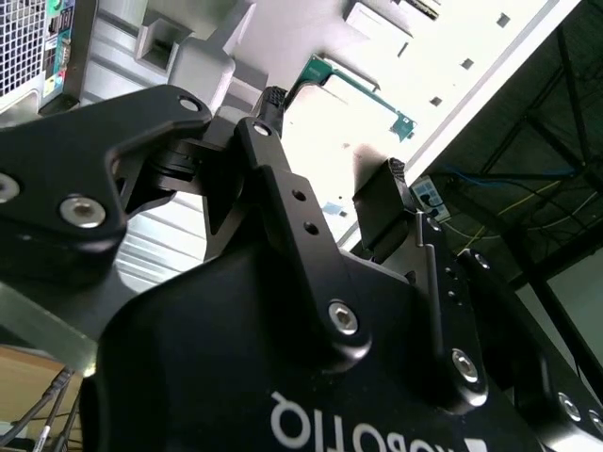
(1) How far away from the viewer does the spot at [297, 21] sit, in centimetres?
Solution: I'd say 30.4 centimetres.
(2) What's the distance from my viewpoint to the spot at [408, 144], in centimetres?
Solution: Close to 38.2 centimetres.
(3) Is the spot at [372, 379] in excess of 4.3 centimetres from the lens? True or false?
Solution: True
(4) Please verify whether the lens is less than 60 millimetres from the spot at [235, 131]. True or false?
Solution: False
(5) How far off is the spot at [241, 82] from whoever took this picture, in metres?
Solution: Close to 0.303 metres.
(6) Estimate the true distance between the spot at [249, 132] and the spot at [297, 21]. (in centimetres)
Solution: About 24.0 centimetres, straight-line.
